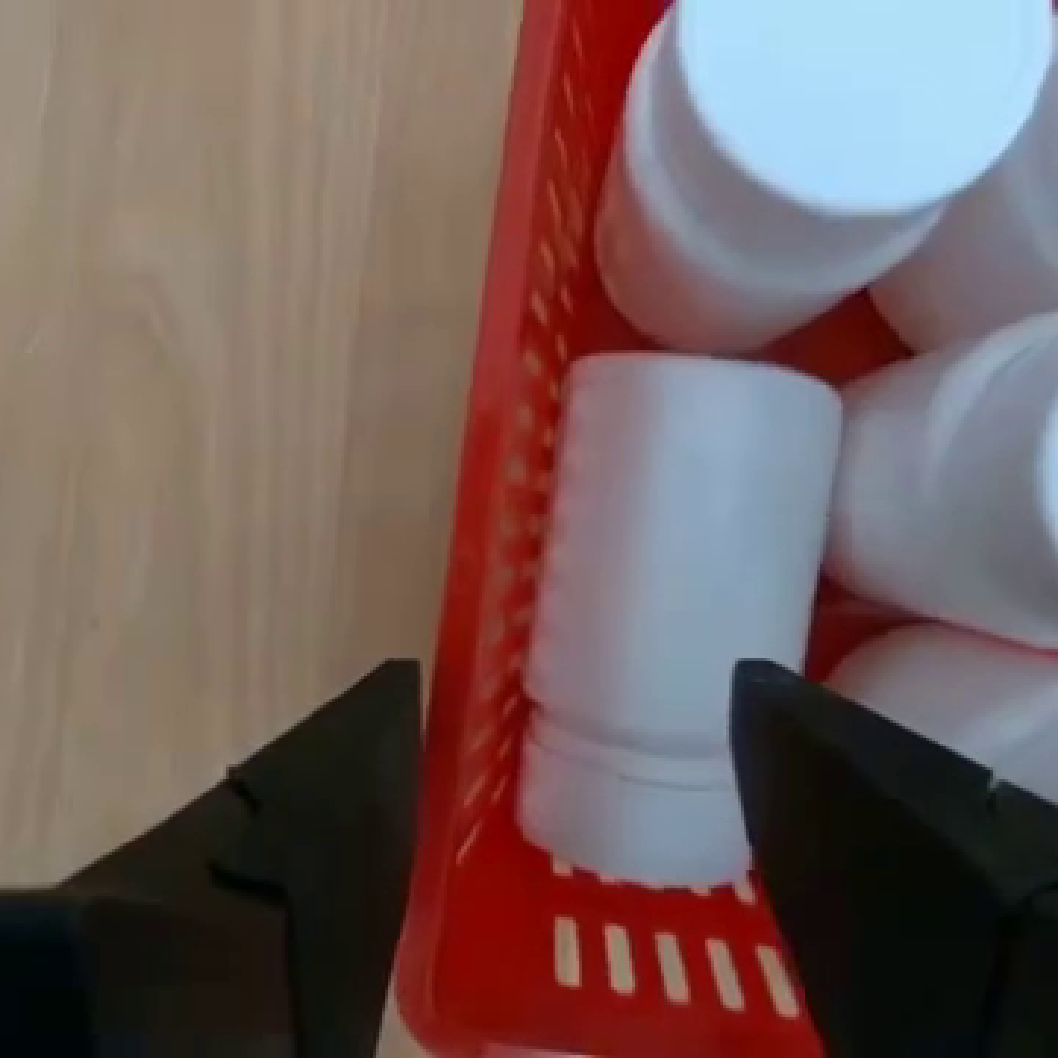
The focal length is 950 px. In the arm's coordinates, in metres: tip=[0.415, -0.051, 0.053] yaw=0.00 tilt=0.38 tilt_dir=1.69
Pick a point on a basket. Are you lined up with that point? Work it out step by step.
Basket: at (492, 880)
Going straight down, the gripper lands at: (565, 680)
Offset right in the image ≈ -0.009 m
Offset up in the image ≈ -0.027 m
Image right, in the arm's axes = (cos(yaw), sin(yaw)) = (cos(0.00), sin(0.00)) = (1.000, 0.000)
Image up, in the arm's axes = (-sin(yaw), cos(yaw)) = (0.000, 1.000)
Move = offset right × image right + offset up × image up = -0.009 × (1.000, 0.000) + (-0.027) × (0.000, 1.000) = (-0.009, -0.027) m
Target = tip + move = (0.415, -0.051) + (-0.009, -0.027) = (0.406, -0.078) m
Length of the move = √((-0.009)² + (-0.027)²) = 0.028 m
Lined up (within 0.02 m)? 0.028 ≥ 0.02, so no
